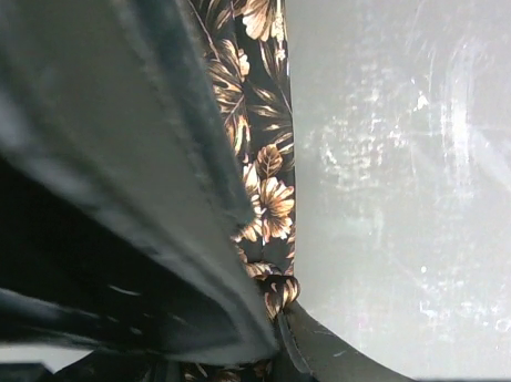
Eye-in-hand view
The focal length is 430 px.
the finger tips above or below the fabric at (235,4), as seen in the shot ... below
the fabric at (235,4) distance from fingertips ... 8.8 centimetres
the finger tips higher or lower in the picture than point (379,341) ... higher
